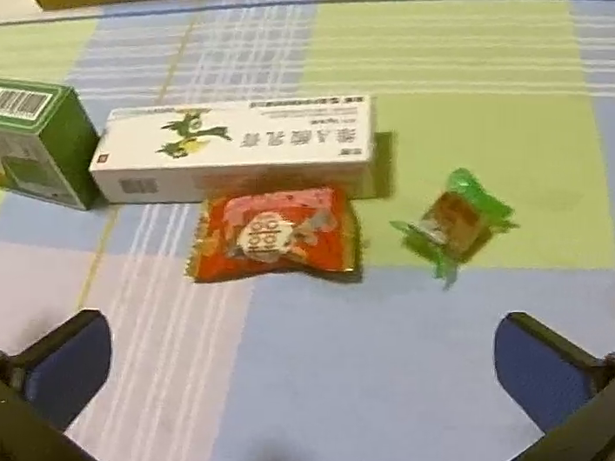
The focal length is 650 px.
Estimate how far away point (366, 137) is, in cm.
27.1
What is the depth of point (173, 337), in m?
0.26
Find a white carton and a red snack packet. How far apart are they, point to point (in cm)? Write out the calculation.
White carton: at (190, 152), depth ≈ 28.2 cm
Red snack packet: at (248, 235), depth ≈ 26.4 cm
Gap in the image plane ≈ 4.3 cm
Depth gap = 28.2 − 26.4 = 1.8 cm
Total distance = √(gap in the image plane² + depth gap²) = √(4.3² + 1.8²) = 4.7 cm
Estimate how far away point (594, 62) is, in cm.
31.2
